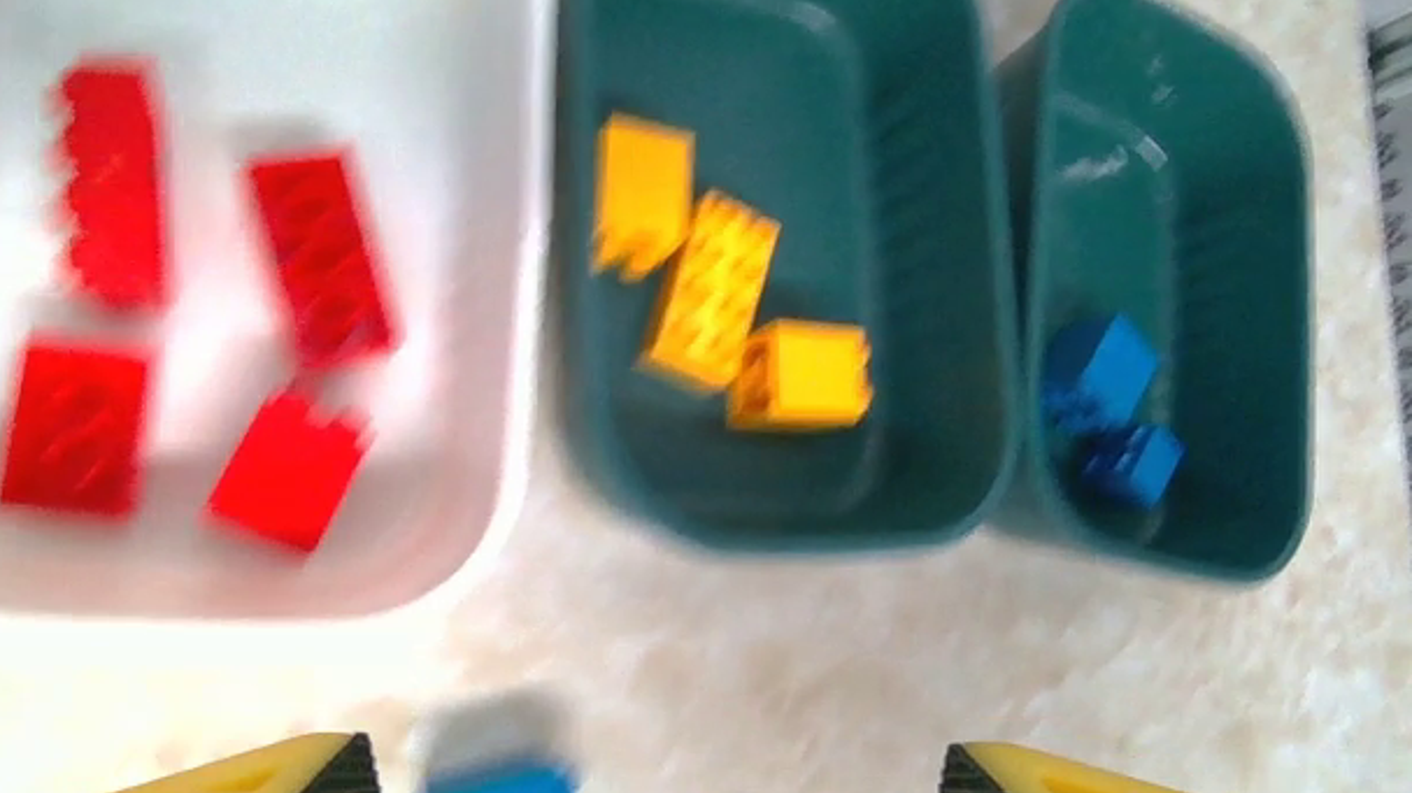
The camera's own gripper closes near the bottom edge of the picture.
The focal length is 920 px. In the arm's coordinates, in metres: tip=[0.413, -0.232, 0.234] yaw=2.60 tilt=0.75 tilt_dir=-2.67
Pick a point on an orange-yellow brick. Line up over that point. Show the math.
Orange-yellow brick: at (710, 291)
Going straight down, the gripper lands at: (350, 656)
Gap right in the picture ≈ 0.113 m
Gap up in the picture ≈ 0.128 m
Picture right, in the arm's axes = (cos(yaw), sin(yaw)) = (cos(2.60), sin(2.60)) = (-0.857, 0.516)
Picture up, in the arm's axes = (-sin(yaw), cos(yaw)) = (-0.516, -0.857)
Move = gap right × picture right + gap up × picture up = 0.113 × (-0.857, 0.516) + 0.128 × (-0.516, -0.857) = (-0.163, -0.051) m
Target = tip + move = (0.413, -0.232) + (-0.163, -0.051) = (0.250, -0.283) m
Length of the move = √((-0.163)² + (-0.051)²) = 0.171 m
Lined up before the move (within 0.02 m)? 0.171 ≥ 0.02, so no
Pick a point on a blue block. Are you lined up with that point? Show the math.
Blue block: at (1099, 361)
Going straight down, the gripper lands at: (350, 656)
Gap right in the picture ≈ 0.294 m
Gap up in the picture ≈ 0.120 m
Picture right, in the arm's axes = (cos(yaw), sin(yaw)) = (cos(2.60), sin(2.60)) = (-0.857, 0.516)
Picture up, in the arm's axes = (-sin(yaw), cos(yaw)) = (-0.516, -0.857)
Move = gap right × picture right + gap up × picture up = 0.294 × (-0.857, 0.516) + 0.120 × (-0.516, -0.857) = (-0.314, 0.049) m
Target = tip + move = (0.413, -0.232) + (-0.314, 0.049) = (0.099, -0.183) m
Length of the move = √((-0.314)² + 0.049²) = 0.318 m
Lined up (within 0.02 m)? 0.318 ≥ 0.02, so no
